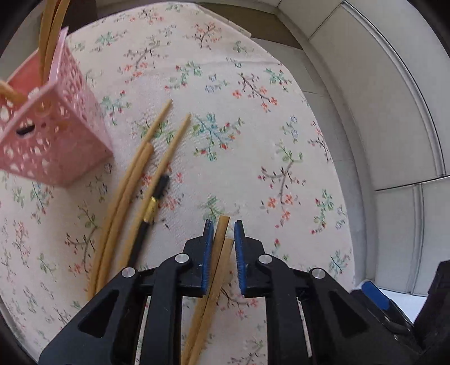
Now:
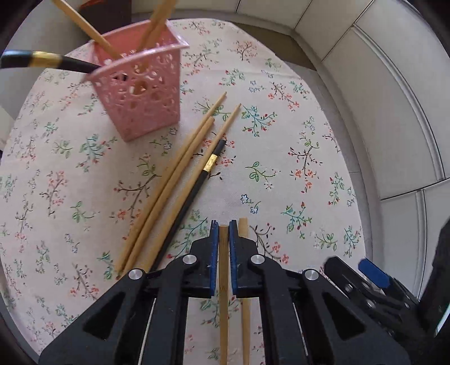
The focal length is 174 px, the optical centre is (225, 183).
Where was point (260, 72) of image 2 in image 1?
[224, 61]
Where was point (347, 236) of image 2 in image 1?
[333, 264]
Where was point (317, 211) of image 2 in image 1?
[296, 246]
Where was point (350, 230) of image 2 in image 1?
[337, 256]
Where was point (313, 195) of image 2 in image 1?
[291, 228]
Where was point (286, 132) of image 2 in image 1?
[257, 146]
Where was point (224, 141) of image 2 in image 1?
[167, 175]
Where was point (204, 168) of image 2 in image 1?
[144, 216]
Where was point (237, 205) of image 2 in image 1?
hidden
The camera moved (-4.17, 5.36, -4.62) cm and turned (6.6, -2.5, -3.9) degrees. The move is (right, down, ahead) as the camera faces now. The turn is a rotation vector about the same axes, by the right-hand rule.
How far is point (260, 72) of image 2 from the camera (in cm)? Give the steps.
In image 1: (224, 61)
Lens distortion: too large to triangulate
Depth ~ 24.3 cm
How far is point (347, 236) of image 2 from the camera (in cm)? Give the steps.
In image 1: (333, 264)
Lens distortion: too large to triangulate
Depth ~ 20.0 cm
